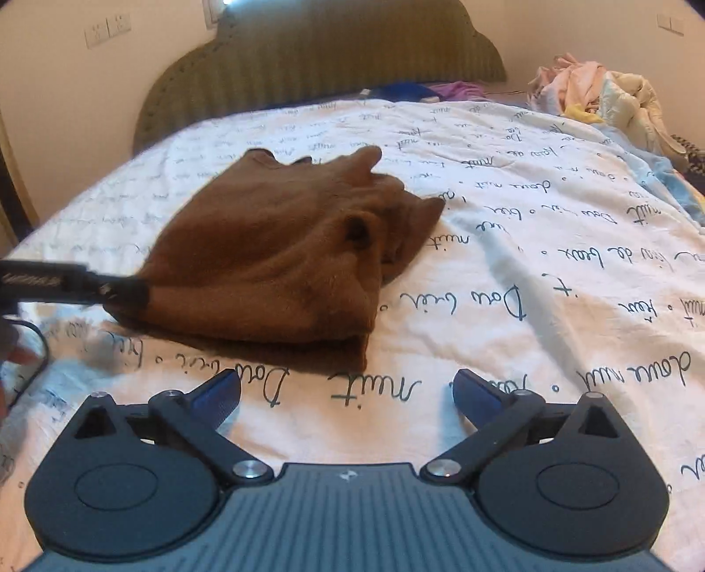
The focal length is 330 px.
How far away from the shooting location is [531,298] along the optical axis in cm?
17.4

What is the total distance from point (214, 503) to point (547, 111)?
3.200ft

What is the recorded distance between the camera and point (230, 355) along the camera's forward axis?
0.589 ft

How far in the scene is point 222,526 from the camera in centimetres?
4.1

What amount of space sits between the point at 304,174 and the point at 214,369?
206 millimetres

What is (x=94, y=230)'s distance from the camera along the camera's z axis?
0.349 m

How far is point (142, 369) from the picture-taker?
0.174m

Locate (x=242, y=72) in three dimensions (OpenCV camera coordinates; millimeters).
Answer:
(-383, -806, 945)

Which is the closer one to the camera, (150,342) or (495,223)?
(150,342)

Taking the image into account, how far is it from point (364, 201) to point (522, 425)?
0.567 ft

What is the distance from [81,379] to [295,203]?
0.207m

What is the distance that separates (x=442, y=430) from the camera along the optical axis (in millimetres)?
135

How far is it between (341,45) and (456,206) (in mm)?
1247

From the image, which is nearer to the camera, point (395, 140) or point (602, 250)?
point (602, 250)

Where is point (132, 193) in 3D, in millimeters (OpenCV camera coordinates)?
(-340, -160, 421)

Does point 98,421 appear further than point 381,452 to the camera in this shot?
No

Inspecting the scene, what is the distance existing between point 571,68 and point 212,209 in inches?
42.12

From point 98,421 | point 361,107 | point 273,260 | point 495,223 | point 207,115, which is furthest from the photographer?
point 207,115

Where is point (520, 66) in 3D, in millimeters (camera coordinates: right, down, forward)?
(1118, -1485, 1531)

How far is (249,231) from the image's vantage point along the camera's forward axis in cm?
22.4

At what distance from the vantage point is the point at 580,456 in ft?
0.164

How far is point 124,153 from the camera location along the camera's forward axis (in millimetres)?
875

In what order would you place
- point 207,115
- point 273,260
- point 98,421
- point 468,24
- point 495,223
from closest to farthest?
point 98,421 → point 273,260 → point 495,223 → point 207,115 → point 468,24
